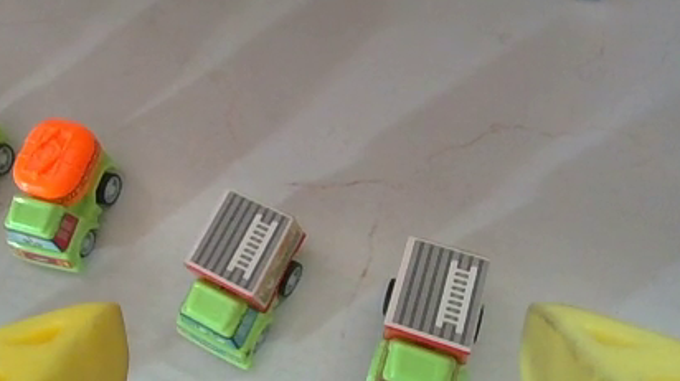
Q: I'd like the distance from the camera to the grey-striped roof at (438, 297). Give it in centimeters. Round it. Say it as you would aloud.
A: Nineteen centimetres
Q: Can you tell whether the grey-striped roof at (438, 297) is broader than 5.3 centimetres? True or false?
A: False
